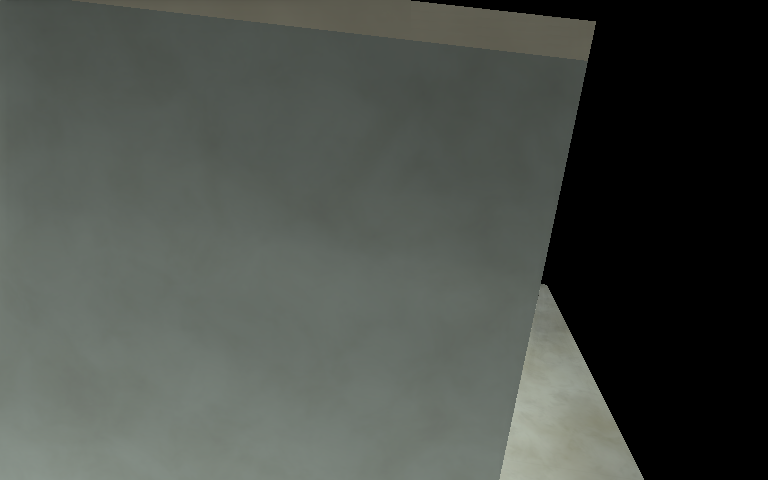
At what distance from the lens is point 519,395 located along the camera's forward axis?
4769mm

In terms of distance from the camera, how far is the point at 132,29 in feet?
5.284

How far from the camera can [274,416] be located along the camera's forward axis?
194.3 centimetres

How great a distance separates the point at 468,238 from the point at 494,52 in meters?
0.532

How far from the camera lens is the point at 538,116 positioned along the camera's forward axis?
1.578 metres

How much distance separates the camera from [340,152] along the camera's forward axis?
65.27 inches

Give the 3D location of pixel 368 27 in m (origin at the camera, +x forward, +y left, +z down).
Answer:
(1.551, 0.043, -0.583)

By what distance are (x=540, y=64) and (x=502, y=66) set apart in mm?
102

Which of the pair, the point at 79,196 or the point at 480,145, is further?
the point at 79,196

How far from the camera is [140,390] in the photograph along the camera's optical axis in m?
1.963

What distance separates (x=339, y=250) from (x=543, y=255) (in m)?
0.617

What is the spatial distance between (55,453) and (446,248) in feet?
5.347

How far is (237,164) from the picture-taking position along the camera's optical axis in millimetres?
1697

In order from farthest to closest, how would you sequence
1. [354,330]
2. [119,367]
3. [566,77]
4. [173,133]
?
[119,367] → [354,330] → [173,133] → [566,77]

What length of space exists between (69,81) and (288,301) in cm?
92.3

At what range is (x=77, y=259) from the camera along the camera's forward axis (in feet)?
6.031

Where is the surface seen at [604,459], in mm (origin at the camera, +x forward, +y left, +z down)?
(4076, -1590, 1582)

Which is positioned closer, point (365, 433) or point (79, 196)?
point (79, 196)

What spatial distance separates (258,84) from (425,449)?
1.299 metres

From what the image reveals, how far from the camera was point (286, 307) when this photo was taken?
181.9 cm

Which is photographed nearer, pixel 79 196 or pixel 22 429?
pixel 79 196

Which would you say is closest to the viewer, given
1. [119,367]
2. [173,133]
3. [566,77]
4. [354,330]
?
[566,77]

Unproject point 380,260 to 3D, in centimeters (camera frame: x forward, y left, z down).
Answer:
(174.4, 1.1, 6.3)
